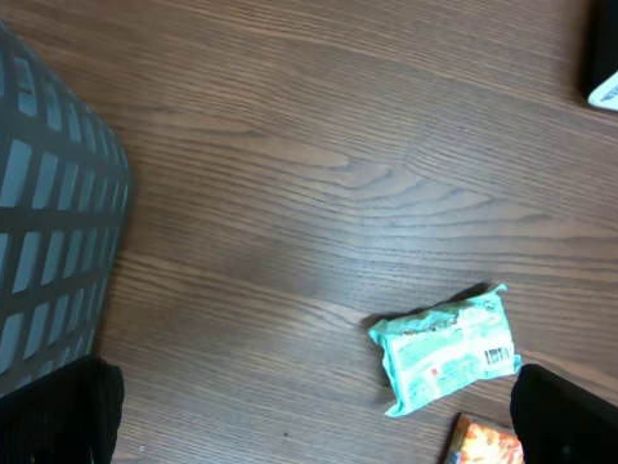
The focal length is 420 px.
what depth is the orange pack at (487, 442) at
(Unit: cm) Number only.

33.2

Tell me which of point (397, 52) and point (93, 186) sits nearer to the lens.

point (93, 186)

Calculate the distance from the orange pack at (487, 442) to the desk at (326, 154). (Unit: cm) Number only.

26.9

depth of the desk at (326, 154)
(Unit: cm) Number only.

35.3

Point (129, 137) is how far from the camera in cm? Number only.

34.5

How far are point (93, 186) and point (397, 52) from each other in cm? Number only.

26.3

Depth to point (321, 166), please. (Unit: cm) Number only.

35.2

